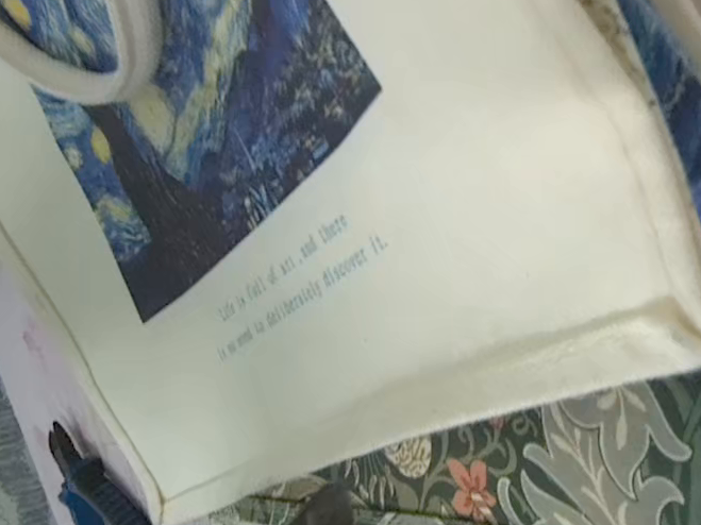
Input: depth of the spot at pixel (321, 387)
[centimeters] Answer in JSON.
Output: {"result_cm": 27.4}
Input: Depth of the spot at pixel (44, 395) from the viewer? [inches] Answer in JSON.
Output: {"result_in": 29.1}
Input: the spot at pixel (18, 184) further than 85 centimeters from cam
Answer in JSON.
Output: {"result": false}
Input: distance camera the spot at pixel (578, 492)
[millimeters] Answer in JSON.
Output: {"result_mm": 233}
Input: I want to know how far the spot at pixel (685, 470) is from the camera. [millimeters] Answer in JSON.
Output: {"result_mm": 194}
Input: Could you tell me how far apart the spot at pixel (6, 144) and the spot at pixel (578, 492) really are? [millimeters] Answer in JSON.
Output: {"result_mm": 302}
